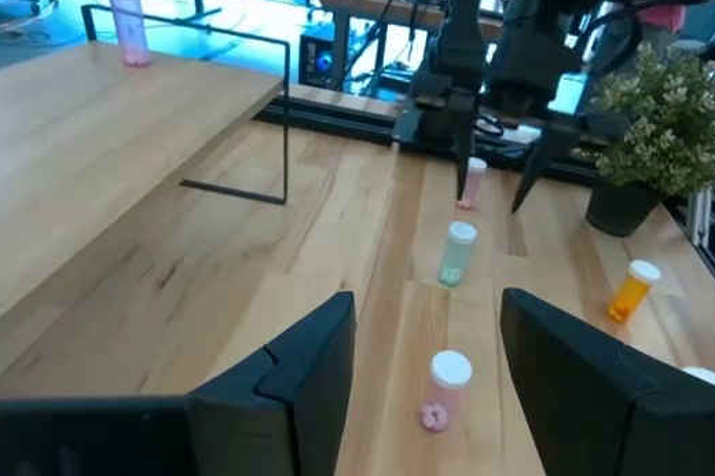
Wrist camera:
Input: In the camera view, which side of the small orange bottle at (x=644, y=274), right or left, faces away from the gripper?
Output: right
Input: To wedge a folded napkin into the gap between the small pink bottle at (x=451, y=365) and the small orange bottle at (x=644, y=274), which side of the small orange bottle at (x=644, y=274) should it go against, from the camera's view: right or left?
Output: left
